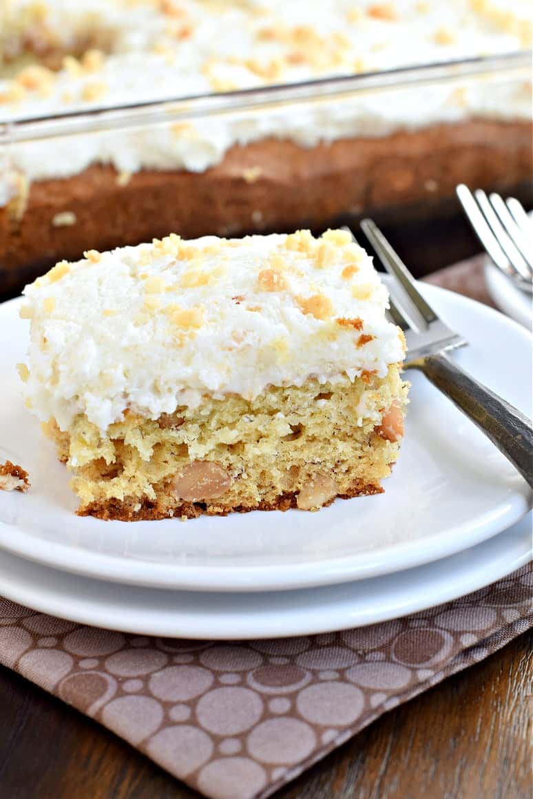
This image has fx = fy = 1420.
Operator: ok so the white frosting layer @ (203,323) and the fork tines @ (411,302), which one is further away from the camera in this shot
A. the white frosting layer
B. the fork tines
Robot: B
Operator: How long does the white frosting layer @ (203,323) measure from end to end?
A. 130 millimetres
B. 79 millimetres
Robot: B
